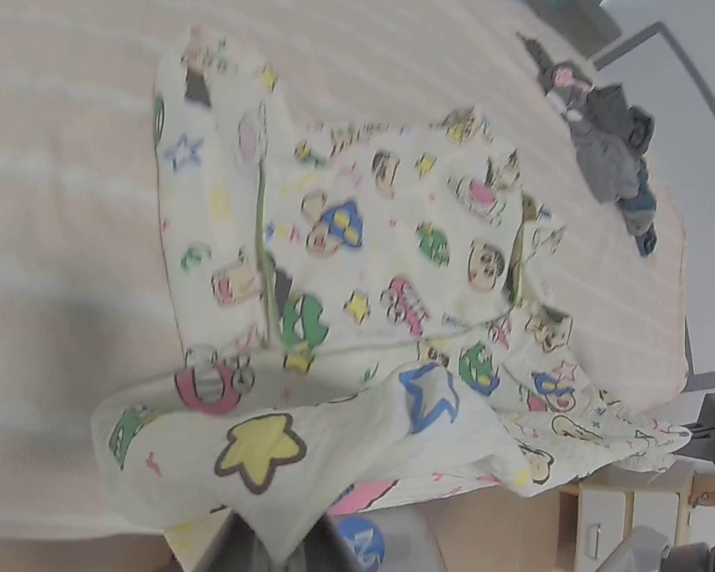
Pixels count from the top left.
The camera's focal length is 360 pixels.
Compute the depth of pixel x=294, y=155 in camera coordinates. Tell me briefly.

From the viewpoint of this photo, pixel x=294, y=155 is 27 centimeters away.

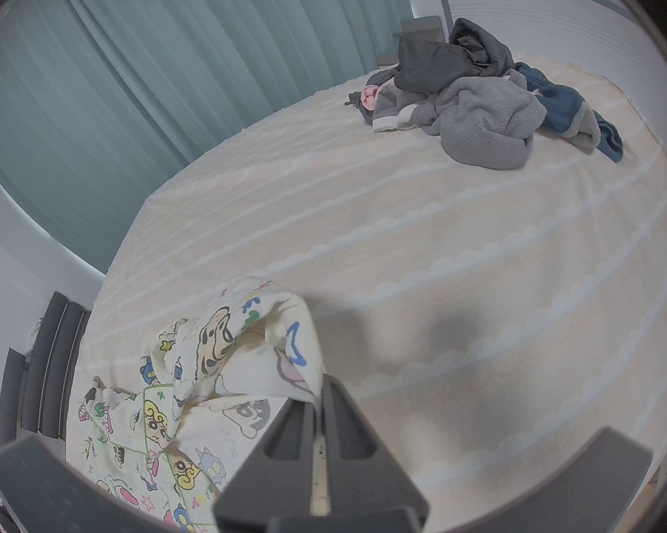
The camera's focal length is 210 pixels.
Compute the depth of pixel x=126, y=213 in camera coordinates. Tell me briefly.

From the viewpoint of this photo, pixel x=126, y=213 is 115 centimeters away.

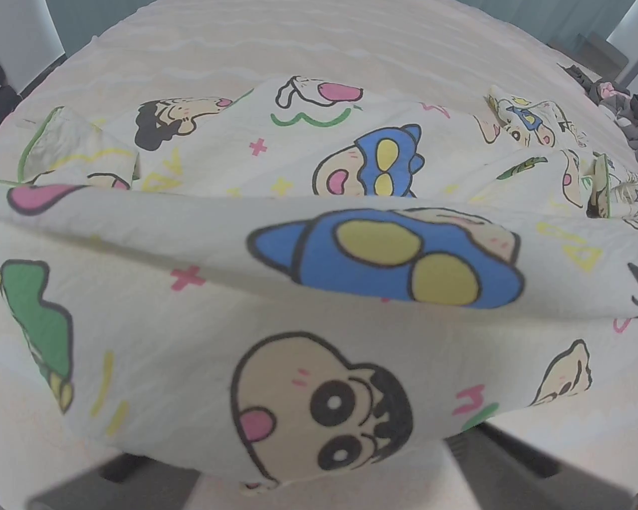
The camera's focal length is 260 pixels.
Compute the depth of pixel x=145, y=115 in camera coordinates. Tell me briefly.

From the viewpoint of this photo, pixel x=145, y=115 is 13 centimeters away.

